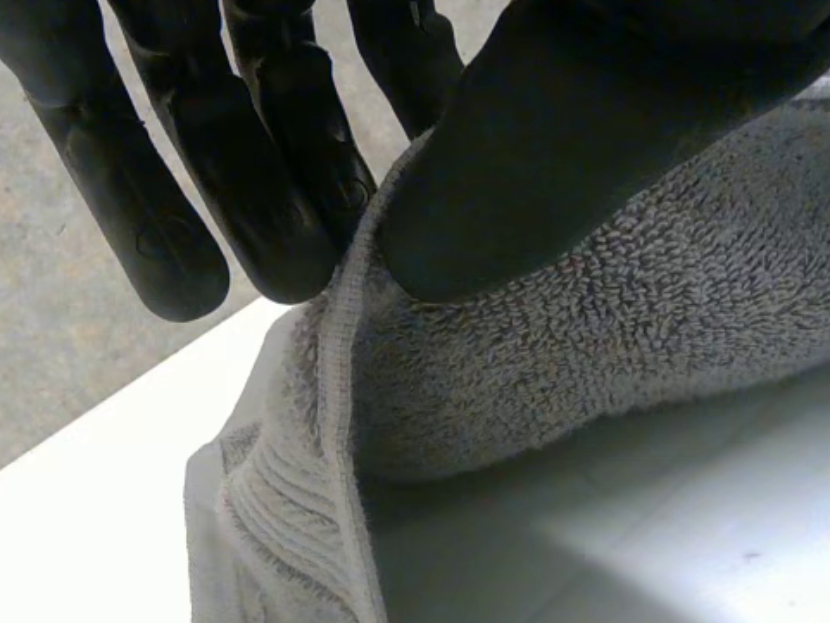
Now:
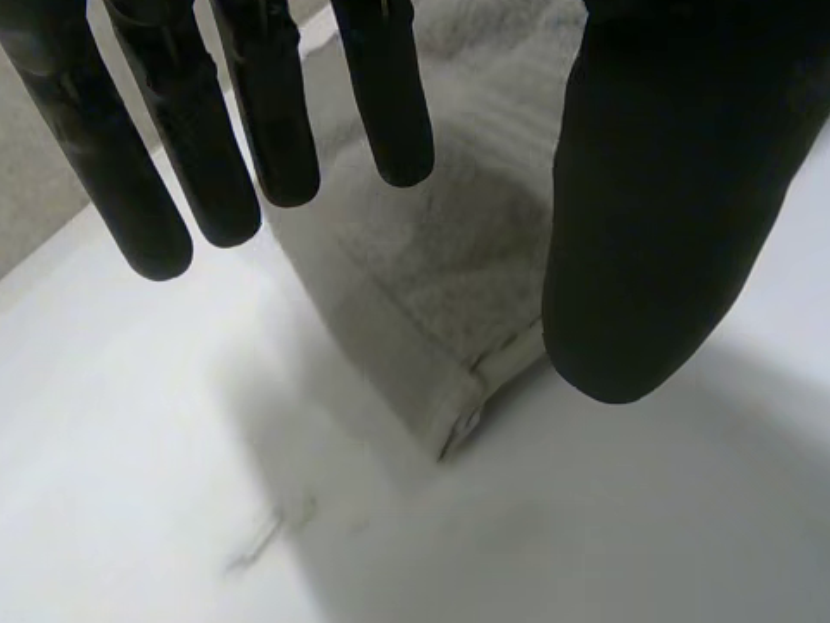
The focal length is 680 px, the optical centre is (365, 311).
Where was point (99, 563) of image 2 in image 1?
out of view
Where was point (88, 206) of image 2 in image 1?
[80, 416]
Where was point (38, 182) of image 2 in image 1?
[31, 390]
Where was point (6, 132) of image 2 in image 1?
[8, 339]
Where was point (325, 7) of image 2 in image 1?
hidden
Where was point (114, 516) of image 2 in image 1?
out of view
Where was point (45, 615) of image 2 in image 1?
out of view
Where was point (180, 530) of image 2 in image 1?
out of view
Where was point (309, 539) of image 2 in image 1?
out of view
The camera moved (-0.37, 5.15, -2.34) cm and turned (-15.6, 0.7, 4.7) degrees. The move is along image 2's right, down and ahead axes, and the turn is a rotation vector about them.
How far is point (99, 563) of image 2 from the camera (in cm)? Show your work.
In image 1: out of view, so can't triangulate
Depth by eye ≈ 20.0 cm
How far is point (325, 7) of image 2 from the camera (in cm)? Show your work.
In image 1: hidden, so can't triangulate
Depth by eye ≈ 67.4 cm
